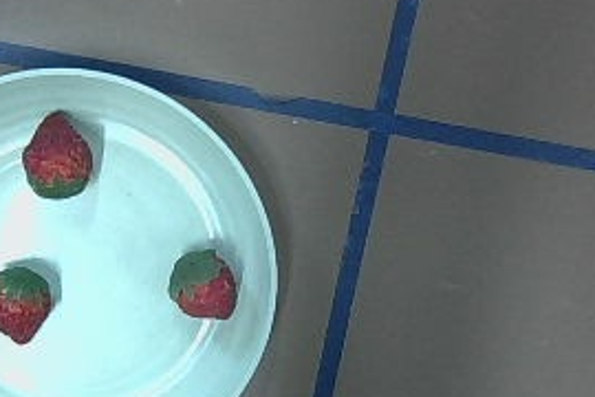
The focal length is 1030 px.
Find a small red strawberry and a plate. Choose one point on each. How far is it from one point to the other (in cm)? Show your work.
Small red strawberry: pixel (58, 162), depth ≈ 46.1 cm
Plate: pixel (122, 378), depth ≈ 51.2 cm
Gap in the image plane ≈ 10.4 cm
Depth gap = 51.2 − 46.1 = 5.1 cm
Distance = √(gap in the image plane² + depth gap²) = √(10.4² + 5.1²) = 11.6 cm
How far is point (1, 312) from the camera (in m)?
0.477
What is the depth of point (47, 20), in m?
0.482
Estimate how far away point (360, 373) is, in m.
0.523
